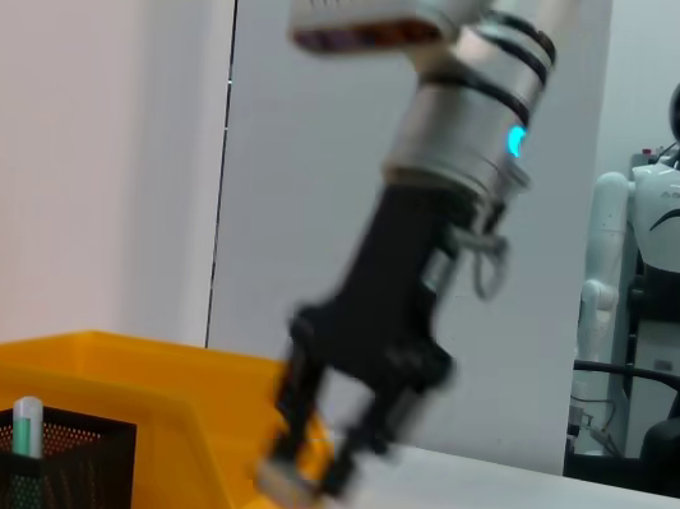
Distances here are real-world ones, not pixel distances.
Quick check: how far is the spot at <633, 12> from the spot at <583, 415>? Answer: approximately 1.395 metres
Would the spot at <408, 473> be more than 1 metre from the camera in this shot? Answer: nope
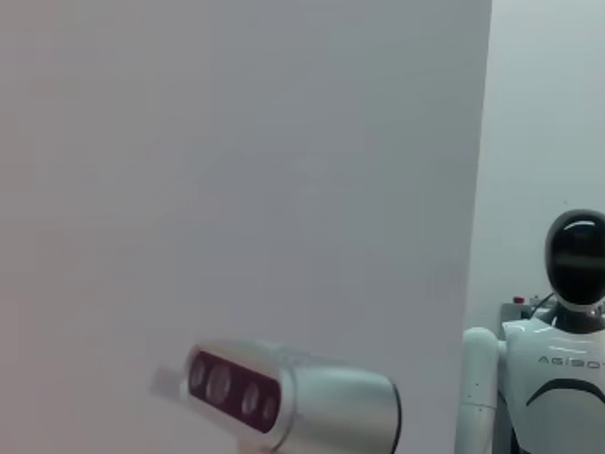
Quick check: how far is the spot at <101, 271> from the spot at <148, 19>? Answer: approximately 0.192 metres
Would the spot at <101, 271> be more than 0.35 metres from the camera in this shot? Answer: yep
